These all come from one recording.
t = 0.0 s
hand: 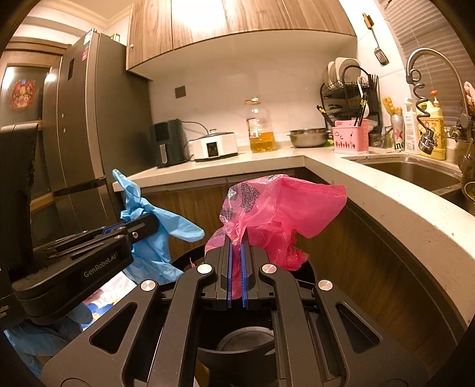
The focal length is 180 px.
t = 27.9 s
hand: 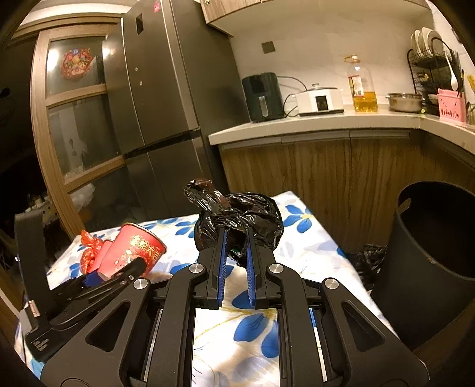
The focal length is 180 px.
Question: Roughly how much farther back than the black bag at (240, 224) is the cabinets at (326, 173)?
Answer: approximately 560 millimetres

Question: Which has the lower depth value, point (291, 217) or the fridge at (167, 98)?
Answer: point (291, 217)

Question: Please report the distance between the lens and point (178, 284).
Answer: approximately 63 millimetres

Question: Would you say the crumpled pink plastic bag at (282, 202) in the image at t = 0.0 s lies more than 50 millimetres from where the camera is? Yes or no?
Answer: yes

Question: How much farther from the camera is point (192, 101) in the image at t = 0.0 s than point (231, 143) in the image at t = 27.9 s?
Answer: 382 millimetres

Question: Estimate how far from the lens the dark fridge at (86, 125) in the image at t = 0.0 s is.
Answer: approximately 638 millimetres

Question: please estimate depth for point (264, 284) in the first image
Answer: approximately 72 millimetres

